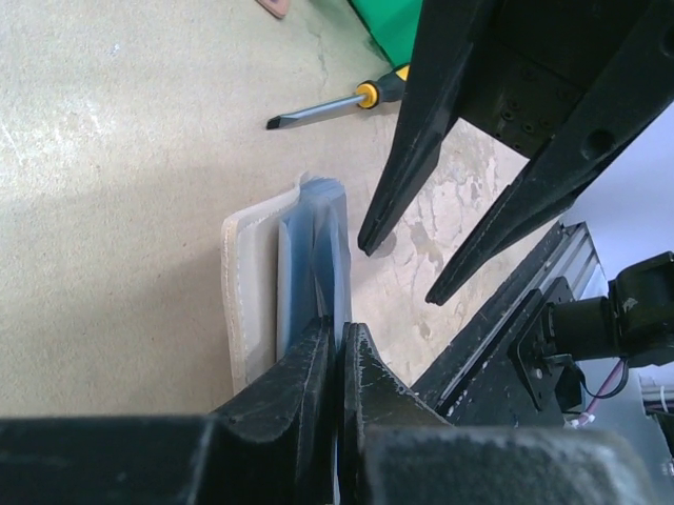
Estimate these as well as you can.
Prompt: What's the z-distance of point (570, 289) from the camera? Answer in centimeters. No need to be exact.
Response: I'd estimate 55 cm.

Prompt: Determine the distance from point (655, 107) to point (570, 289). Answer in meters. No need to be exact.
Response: It's about 0.49 m.

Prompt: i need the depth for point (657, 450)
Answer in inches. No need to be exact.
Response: 26 in or so.

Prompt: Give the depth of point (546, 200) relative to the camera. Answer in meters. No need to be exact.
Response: It's 0.14 m away.

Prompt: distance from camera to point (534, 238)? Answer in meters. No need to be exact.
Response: Point (534, 238) sits about 0.55 m away.

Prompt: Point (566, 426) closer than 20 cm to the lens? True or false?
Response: false

